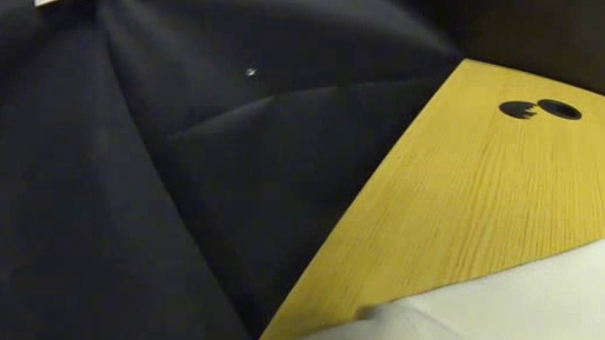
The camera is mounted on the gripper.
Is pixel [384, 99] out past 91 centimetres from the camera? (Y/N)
N.
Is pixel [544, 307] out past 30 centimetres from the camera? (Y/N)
N.
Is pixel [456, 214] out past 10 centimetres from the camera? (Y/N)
Y.
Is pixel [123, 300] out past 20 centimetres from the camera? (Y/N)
Y.
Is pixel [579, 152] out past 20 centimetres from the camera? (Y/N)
Y.
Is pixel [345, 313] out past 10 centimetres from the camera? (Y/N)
Y.
